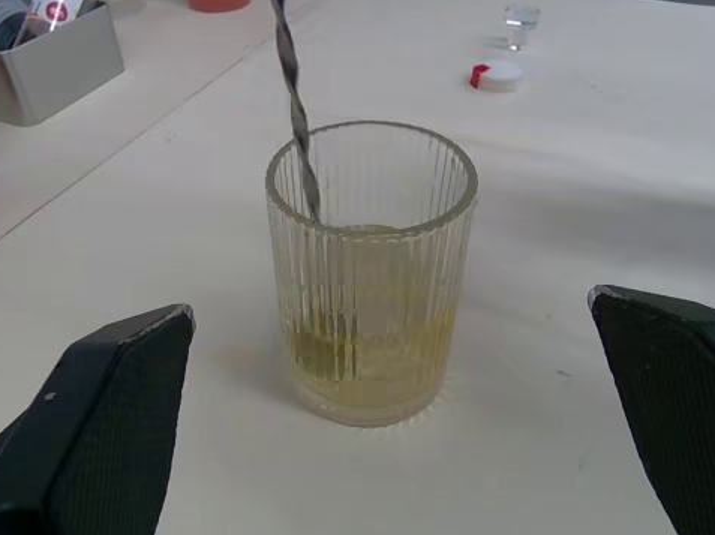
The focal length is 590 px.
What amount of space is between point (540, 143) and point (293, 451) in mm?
261

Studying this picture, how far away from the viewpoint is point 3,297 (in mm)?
280

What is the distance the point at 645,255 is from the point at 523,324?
0.086m

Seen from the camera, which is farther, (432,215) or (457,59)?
(457,59)

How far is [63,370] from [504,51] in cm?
48.8

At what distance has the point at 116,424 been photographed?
68mm

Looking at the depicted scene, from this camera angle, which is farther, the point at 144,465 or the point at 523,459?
the point at 523,459

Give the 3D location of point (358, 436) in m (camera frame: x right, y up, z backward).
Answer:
(0.000, -0.065, -0.225)

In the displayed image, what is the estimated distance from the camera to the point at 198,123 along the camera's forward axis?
0.407 m

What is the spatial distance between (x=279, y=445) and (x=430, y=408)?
6.1 centimetres

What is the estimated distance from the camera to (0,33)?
0.420 meters

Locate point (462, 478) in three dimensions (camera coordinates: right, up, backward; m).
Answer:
(0.037, -0.075, -0.211)

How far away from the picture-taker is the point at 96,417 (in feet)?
0.207

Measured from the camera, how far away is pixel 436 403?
0.235 meters

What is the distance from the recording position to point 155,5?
0.580m

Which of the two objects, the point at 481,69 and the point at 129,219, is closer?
the point at 129,219

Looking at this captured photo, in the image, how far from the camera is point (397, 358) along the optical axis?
0.208 metres
